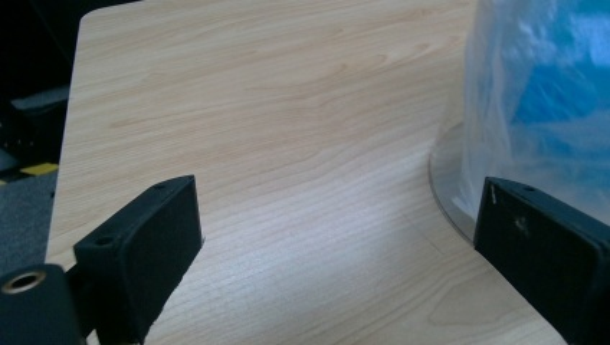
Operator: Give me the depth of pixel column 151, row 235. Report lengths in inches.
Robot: 2.8 inches
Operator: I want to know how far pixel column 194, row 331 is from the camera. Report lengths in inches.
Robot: 6.4 inches
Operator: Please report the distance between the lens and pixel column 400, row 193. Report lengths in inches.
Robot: 8.3 inches
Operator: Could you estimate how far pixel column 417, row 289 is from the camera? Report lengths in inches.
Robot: 6.8 inches
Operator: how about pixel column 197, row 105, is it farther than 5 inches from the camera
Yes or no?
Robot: Yes
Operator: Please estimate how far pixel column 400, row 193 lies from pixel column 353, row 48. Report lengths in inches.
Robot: 7.0 inches
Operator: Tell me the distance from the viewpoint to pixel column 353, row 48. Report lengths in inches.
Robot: 12.5 inches
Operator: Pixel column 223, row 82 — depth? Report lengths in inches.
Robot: 11.4 inches
